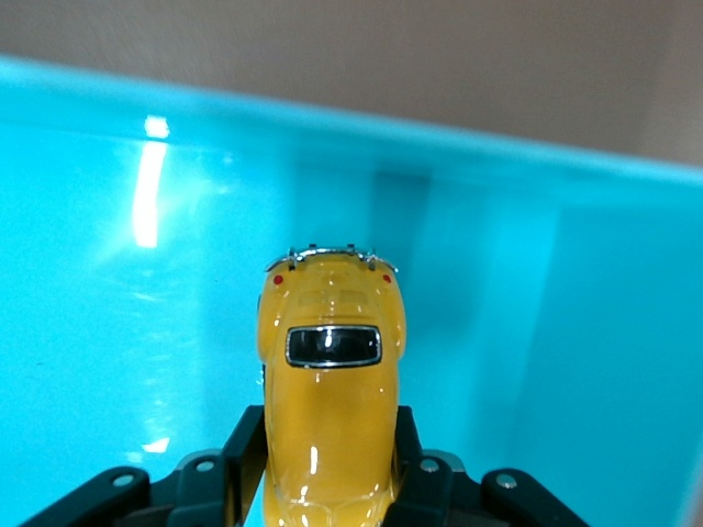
distance camera the point at 569,111
Measure in mm. Leave out the unit.
Answer: 220
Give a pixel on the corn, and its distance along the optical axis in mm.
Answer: not in the image
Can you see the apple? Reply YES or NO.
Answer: NO
yellow beetle car visible? Reply YES or NO.
Answer: YES
Where in the image can you see a turquoise bin?
Answer: 570,287
